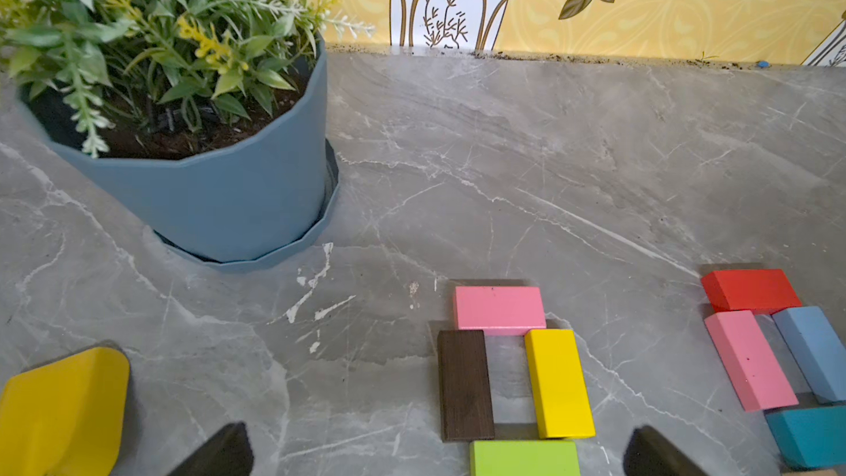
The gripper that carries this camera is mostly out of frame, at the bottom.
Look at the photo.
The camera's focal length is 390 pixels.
In a straight line, how far is the dark brown block seen at (465, 384) from the fingertips? Use a full sentence. -> The gap from the gripper tips to the dark brown block seen at (465, 384) is around 5.7 inches.
teleop check: sideways distance from claw to the red block seen at (748, 290)? Use a full sentence. -> To be in line with the red block seen at (748, 290), the fingertips should slide 9.4 inches to the right.
What lateral offset do the fingertips have to make up to be aligned with the grey-blue bar seen at (822, 354)? Use a full sentence. -> The off-center distance of the grey-blue bar seen at (822, 354) from the gripper centerline is 10.7 inches to the right.
how far sideways is the teal block seen at (824, 435) from the tool tip
Use a full sentence. -> Compared with the fingertips, the teal block seen at (824, 435) sits off to the side by 9.7 inches to the right.
How far is the pink bar seen at (750, 359) from my fingertips? Use a full sentence. -> The distance separating the pink bar seen at (750, 359) from the fingertips is 11.0 inches.
Compute the distance along the gripper's forward axis from the finger tips to the red block seen at (748, 290). Use a full sentence. -> Along the tool axis, the red block seen at (748, 290) sits beyond the tool tip by 6.9 inches.
How far should the end effector advance along its axis to be level with the teal block seen at (824, 435)? Use a full sentence. -> Depth-wise, along the approach, the teal block seen at (824, 435) lies in front of the fingers by 3.9 inches.
